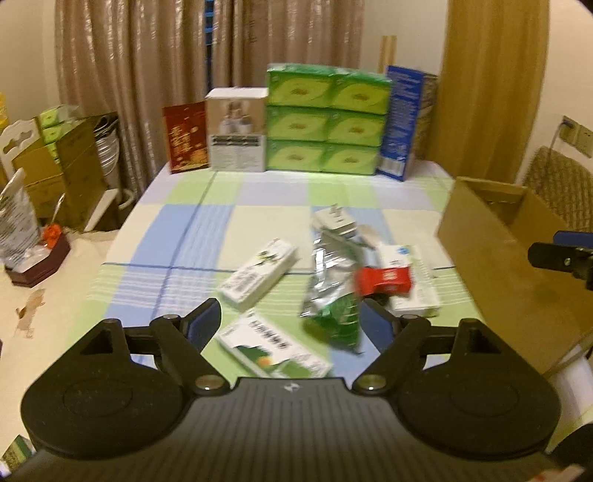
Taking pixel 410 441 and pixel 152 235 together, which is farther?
pixel 152 235

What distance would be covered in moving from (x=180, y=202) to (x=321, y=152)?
33.5cm

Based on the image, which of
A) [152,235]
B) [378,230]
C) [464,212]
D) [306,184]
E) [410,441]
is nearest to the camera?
[410,441]

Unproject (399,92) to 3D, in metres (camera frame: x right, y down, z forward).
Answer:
(0.245, -0.326, 0.534)

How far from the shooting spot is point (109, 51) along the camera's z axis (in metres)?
1.04

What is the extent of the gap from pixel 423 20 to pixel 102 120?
1.53 m

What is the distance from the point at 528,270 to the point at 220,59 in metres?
1.50

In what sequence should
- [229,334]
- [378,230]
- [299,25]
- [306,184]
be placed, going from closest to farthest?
[229,334] → [378,230] → [306,184] → [299,25]

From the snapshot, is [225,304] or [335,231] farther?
[335,231]

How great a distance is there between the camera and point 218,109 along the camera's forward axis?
0.54 meters

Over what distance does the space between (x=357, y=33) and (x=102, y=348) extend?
1658 mm

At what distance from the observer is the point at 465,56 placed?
1.873 ft

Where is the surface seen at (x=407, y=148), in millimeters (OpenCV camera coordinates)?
(278, -209, 598)

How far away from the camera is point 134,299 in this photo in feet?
1.10

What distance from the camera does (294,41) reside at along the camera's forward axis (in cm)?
120.4

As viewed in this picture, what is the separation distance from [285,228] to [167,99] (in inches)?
52.95

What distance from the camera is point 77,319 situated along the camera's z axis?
29.0 centimetres

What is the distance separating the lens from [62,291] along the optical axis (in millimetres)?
630

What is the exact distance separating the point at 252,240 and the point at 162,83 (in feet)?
4.45

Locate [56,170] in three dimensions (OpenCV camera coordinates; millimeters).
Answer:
(-893, -248, 750)

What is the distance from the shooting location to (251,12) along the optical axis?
109.8cm

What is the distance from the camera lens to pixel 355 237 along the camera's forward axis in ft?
1.54
